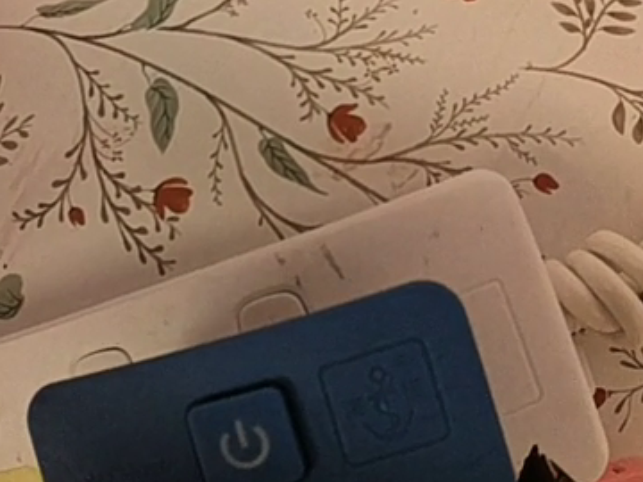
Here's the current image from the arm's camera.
What depth would a depth sensor at the camera report for the point at (x=620, y=193), in centimetres? No need to be exact. Return JSON. -> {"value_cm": 16}
Kindly provide the distance between the point at (x=620, y=193) and the point at (x=261, y=59). Report lengths in centimetres. No need to be exact. Return JSON. -> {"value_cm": 11}
Relative to the camera, is the point at (x=200, y=172) farther off than the point at (x=302, y=416)? Return JSON. -> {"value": true}
Depth of the point at (x=58, y=252) from the viewer, in centimetres? No need to be exact. Return JSON. -> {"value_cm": 17}
Report the depth value at the point at (x=447, y=168). Report lengths in centimetres. No need to be exact. Return JSON. -> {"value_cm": 16}
Depth reading at the point at (x=261, y=59), in centimetres? No need to be exact. Return JSON. -> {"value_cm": 17}
is the camera less than 20 centimeters away from the point at (x=159, y=277)
Return JSON. -> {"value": true}
